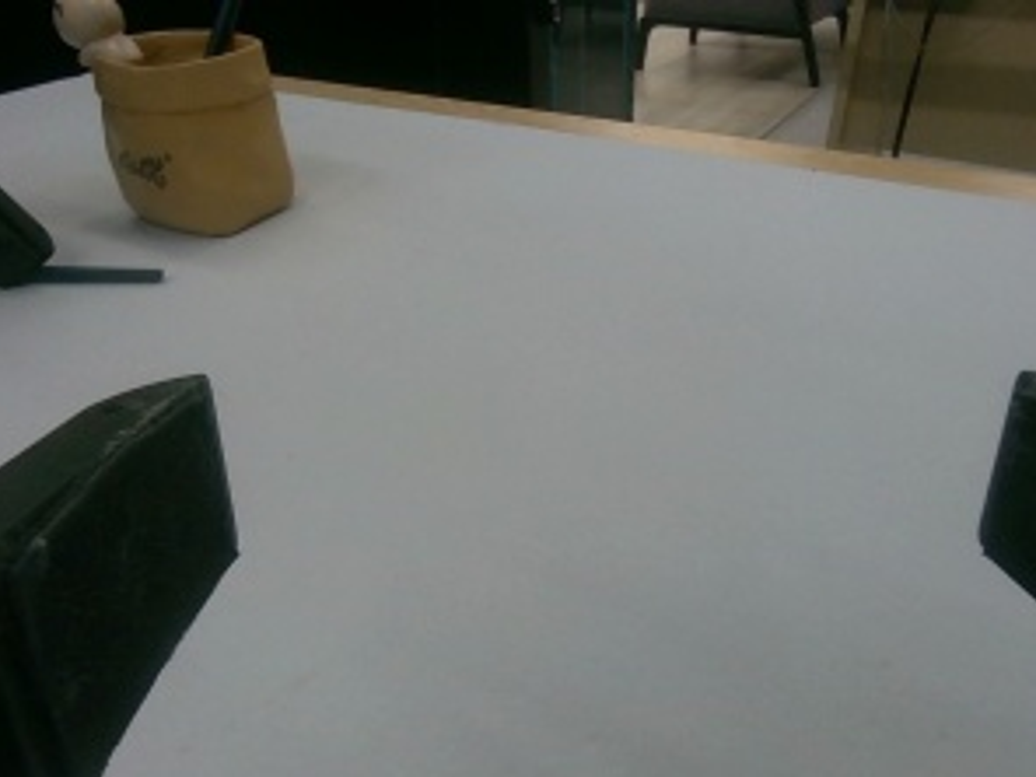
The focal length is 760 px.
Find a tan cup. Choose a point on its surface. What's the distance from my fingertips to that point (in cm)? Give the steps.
Where the fingertips would meet: at (612, 464), depth ≈ 11.2 cm
Tan cup: at (194, 141), depth ≈ 33.5 cm
Ahead = object depth − fingertip depth = 33.5 − 11.2 = 22.3 cm
Right of the fingertips ≈ -16.7 cm
Down from the fingertips ≈ -12.9 cm
Distance = √(ahead² + right² + down²) = √(22.3² + (-16.7)² + (-12.9)²) = 30.7 cm
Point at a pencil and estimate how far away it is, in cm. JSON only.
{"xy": [124, 274], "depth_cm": 32.6}
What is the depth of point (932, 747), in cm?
15.0
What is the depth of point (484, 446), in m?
0.232
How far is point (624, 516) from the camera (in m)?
0.206
